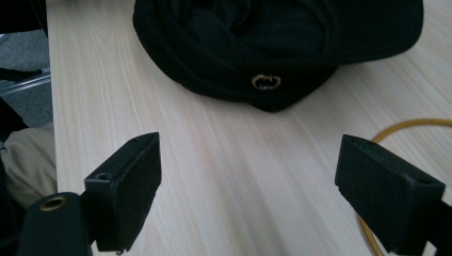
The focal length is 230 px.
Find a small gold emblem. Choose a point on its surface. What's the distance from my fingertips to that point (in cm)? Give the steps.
Where the fingertips would meet: pixel (243, 141), depth ≈ 11.2 cm
Small gold emblem: pixel (267, 81), depth ≈ 19.9 cm
Forward = object depth − fingertip depth = 19.9 − 11.2 = 8.7 cm
Right of the fingertips ≈ 2.7 cm
Down from the fingertips ≈ -4.6 cm
Straight-line distance = √(forward² + right² + down²) = √(8.7² + 2.7² + (-4.6)²) = 10.2 cm
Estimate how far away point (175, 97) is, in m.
0.245
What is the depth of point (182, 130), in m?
0.226
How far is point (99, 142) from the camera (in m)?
0.225
